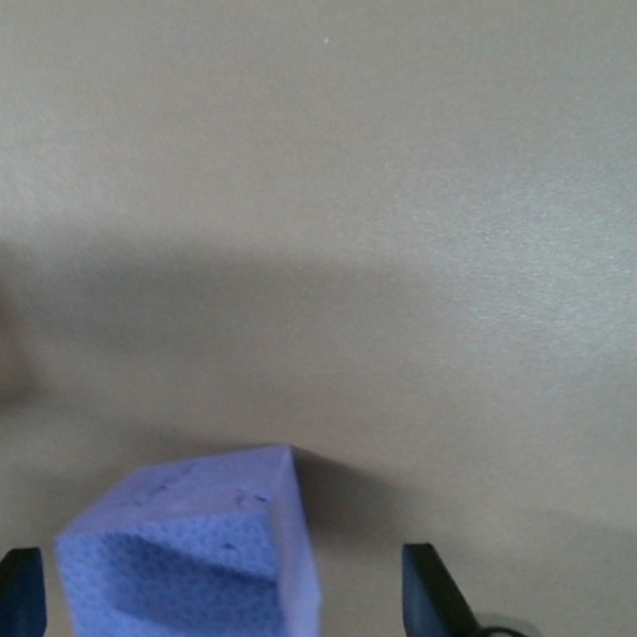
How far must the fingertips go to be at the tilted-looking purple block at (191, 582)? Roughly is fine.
It measures 1 centimetre.
